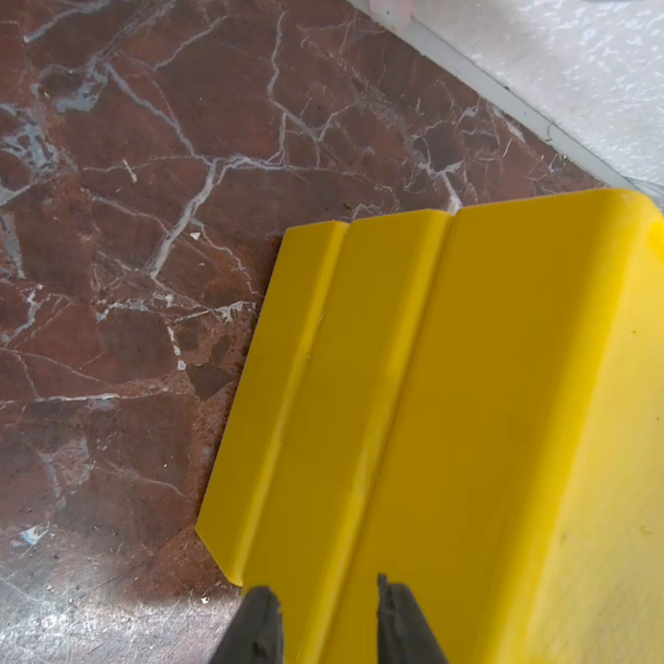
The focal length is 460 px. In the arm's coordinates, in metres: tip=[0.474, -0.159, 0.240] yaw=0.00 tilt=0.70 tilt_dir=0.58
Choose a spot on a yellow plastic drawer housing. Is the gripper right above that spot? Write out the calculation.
Yellow plastic drawer housing: pixel (524, 477)
Spot straight below the gripper: (113, 404)
Error right in the picture ≈ 0.074 m
Error up in the picture ≈ 0.010 m (as if seen from straight overhead; perspective puts the point's pixel below the landing spot)
Picture right, in the arm's axes = (cos(yaw), sin(yaw)) = (cos(0.00), sin(0.00)) = (1.000, 0.000)
Picture up, in the arm's axes = (-sin(yaw), cos(yaw)) = (0.000, 1.000)
Move = error right · picture right + error up · picture up = 0.074 · (1.000, 0.000) + 0.010 · (0.000, 1.000) = (0.074, 0.010) m
Goal = tip + move = (0.474, -0.159) + (0.074, 0.010) = (0.548, -0.149) m
Distance to move = √(0.074² + 0.010²) = 0.075 m
Lined up (within 0.02 m)? 0.075 ≥ 0.02, so no
